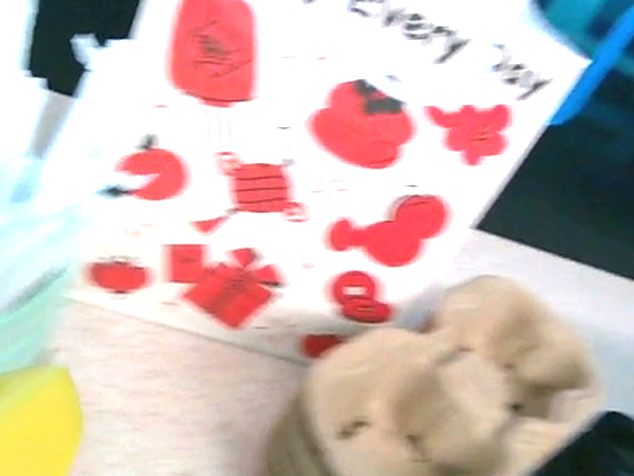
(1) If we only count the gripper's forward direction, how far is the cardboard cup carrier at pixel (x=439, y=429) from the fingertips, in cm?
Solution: 16.1 centimetres along the approach axis.
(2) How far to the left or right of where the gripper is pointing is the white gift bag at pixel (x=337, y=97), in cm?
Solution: Looks like 2.1 centimetres left.
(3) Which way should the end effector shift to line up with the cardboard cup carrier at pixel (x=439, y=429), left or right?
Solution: Right.
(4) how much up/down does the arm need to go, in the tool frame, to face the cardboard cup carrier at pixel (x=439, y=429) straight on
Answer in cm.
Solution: Looks like 19.5 centimetres down.
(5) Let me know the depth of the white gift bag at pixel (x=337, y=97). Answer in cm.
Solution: About 31.3 centimetres.
